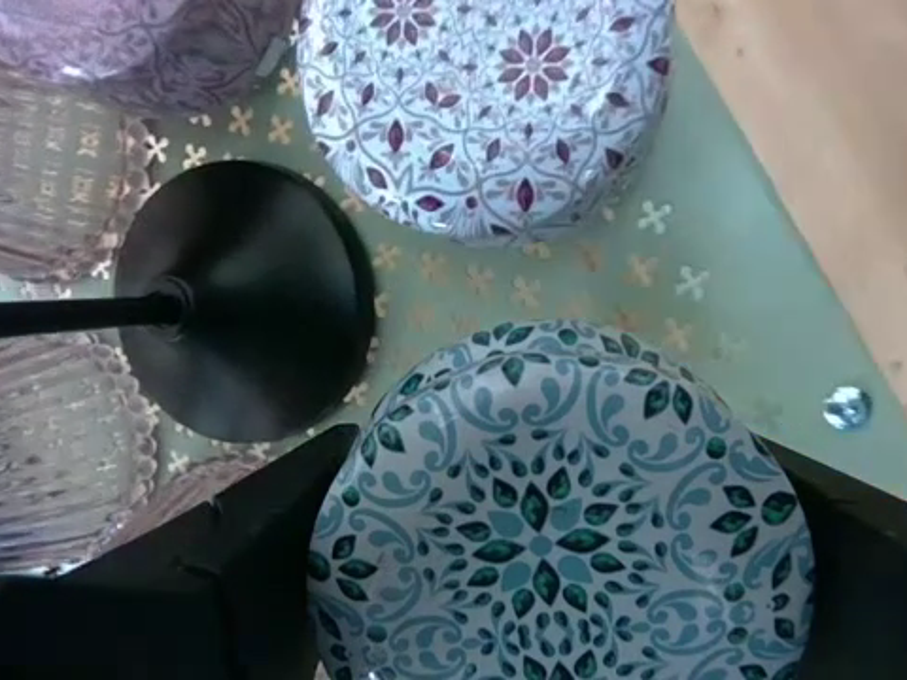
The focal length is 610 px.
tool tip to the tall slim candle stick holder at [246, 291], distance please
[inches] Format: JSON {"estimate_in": 2.8}
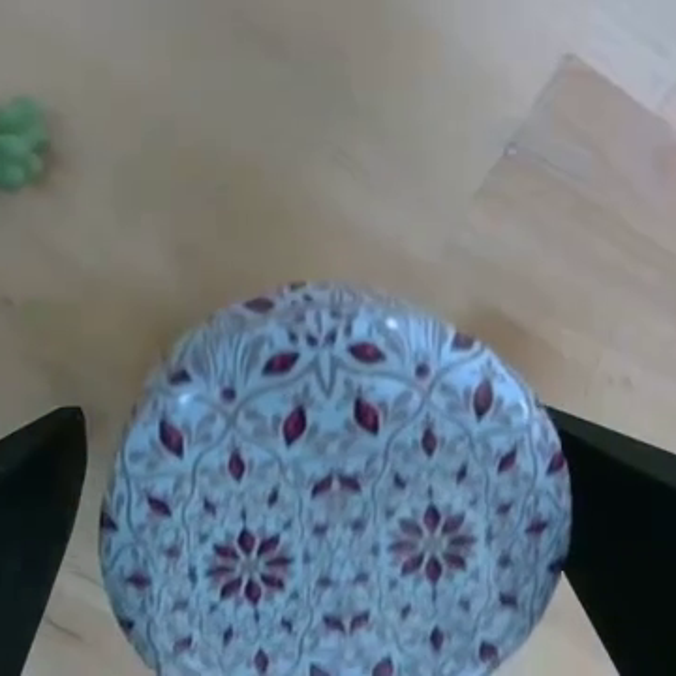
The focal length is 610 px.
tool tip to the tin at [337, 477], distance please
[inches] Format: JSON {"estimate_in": 1.5}
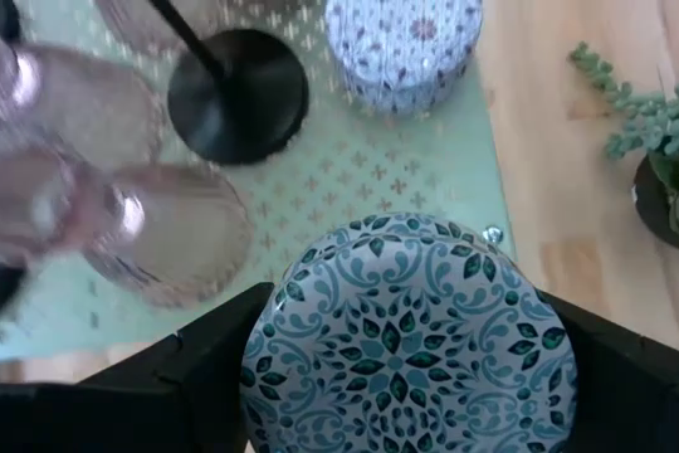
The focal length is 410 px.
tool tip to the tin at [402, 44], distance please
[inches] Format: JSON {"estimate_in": 4.0}
